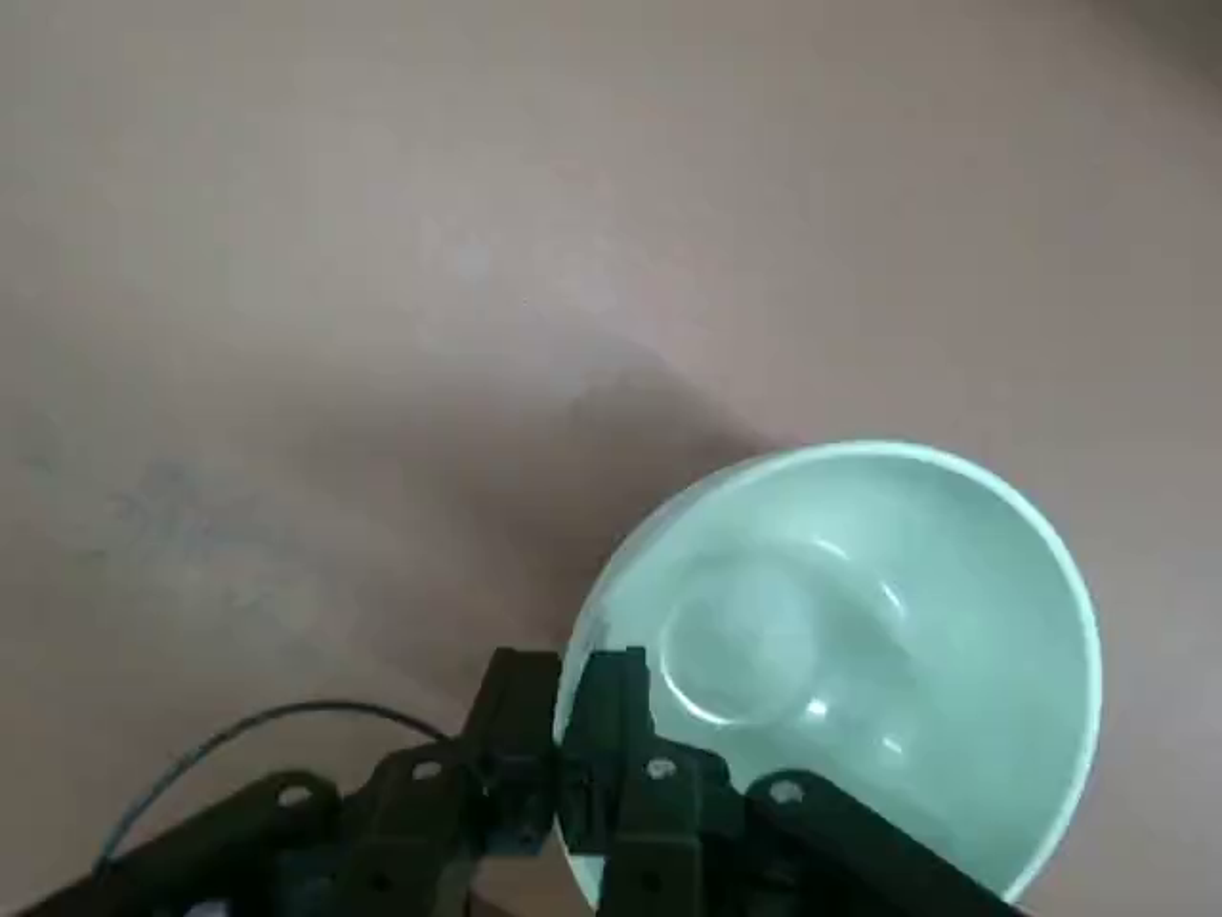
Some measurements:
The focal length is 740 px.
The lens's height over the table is 22.3 cm.
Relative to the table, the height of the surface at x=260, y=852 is 13.5 cm.
